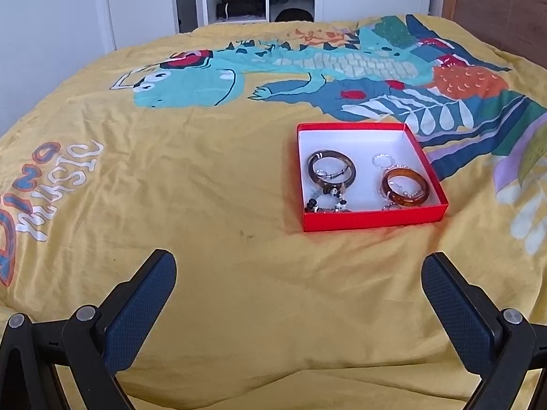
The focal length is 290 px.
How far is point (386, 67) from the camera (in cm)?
81.8
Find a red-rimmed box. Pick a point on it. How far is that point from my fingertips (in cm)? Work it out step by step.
Where the fingertips would meet: at (301, 249), depth ≈ 12.9 cm
Red-rimmed box: at (358, 140), depth ≈ 51.6 cm
Forward = object depth − fingertip depth = 51.6 − 12.9 = 38.7 cm
Right of the fingertips ≈ 10.7 cm
Down from the fingertips ≈ -8.9 cm
Distance = √(forward² + right² + down²) = √(38.7² + 10.7² + (-8.9)²) = 41.1 cm
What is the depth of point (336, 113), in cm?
57.8
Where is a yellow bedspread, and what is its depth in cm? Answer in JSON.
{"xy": [291, 343], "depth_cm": 25.2}
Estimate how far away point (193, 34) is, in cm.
115.4
